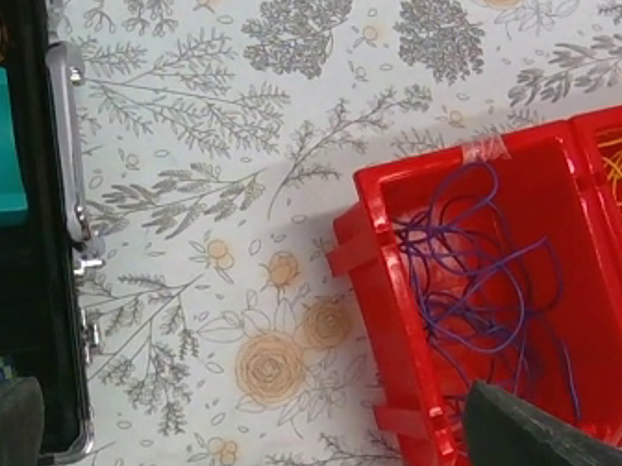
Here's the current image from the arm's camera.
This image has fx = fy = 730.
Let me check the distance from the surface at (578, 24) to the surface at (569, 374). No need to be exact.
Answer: 232 mm or so.
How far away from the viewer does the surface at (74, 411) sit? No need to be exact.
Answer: It's roughly 329 mm from the lens.
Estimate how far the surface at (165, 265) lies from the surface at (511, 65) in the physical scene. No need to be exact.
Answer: I get 252 mm.
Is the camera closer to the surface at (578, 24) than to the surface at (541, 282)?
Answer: no
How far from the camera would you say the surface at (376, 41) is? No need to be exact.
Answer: It's 454 mm away.
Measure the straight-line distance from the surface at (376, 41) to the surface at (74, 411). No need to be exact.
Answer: Approximately 278 mm.
